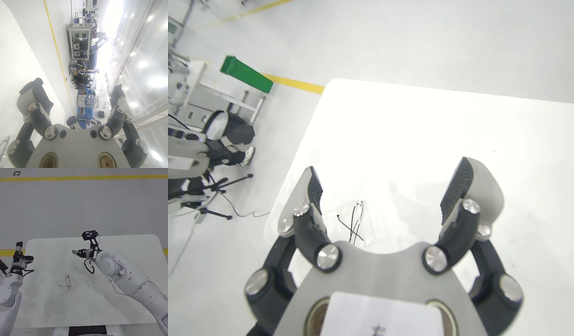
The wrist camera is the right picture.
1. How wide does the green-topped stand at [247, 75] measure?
21.3cm.
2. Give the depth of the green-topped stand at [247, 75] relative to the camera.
183.5cm.
